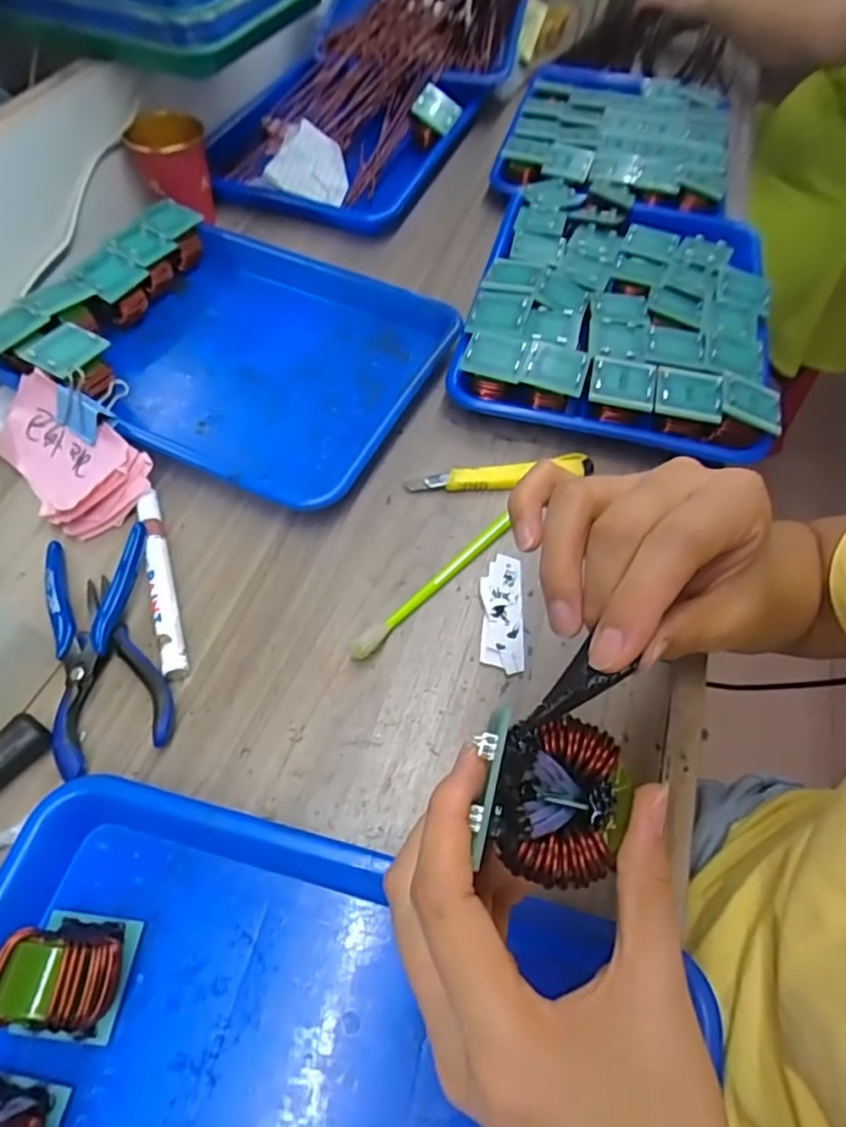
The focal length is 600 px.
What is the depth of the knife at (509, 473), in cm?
44.0
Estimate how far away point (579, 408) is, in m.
0.501
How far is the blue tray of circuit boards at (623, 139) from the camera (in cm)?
67.0
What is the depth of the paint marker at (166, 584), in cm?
38.4
